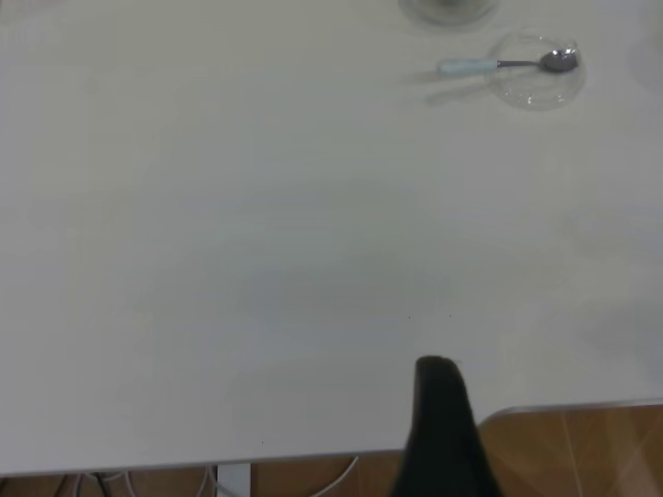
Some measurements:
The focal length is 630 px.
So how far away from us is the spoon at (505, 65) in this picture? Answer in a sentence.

The spoon at (505, 65) lies at roughly 586 mm from the camera.

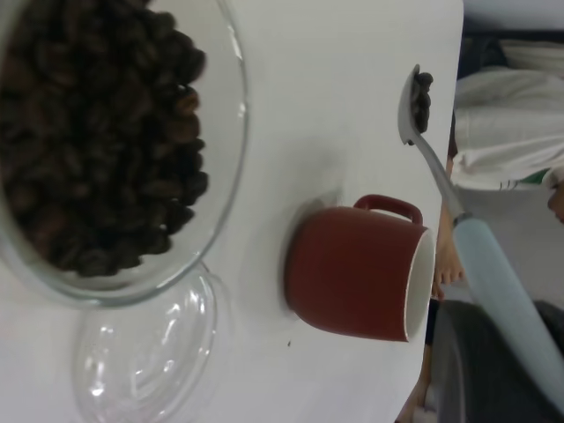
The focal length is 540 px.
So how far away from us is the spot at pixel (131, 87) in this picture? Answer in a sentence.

The spot at pixel (131, 87) lies at roughly 138 mm from the camera.

